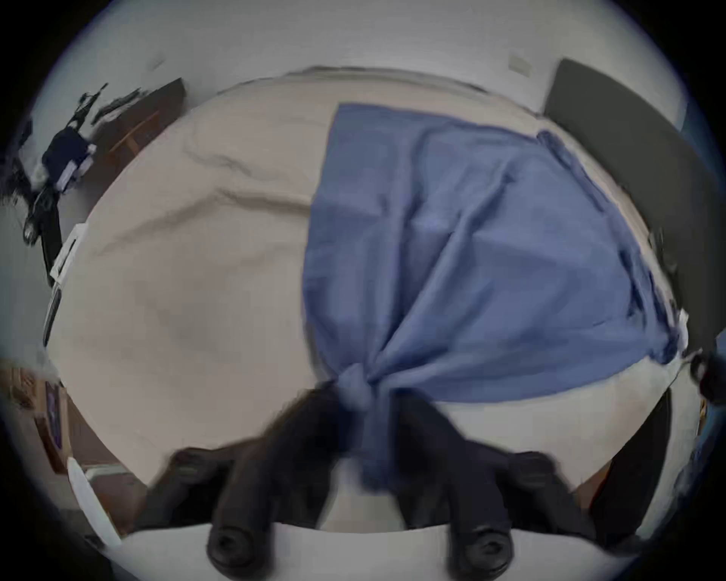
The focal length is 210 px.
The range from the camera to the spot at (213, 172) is 20cm.
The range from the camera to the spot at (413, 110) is 32cm.
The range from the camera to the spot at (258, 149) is 23cm.
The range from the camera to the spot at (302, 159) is 21cm.
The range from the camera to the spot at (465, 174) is 22cm.
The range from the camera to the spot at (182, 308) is 13cm.
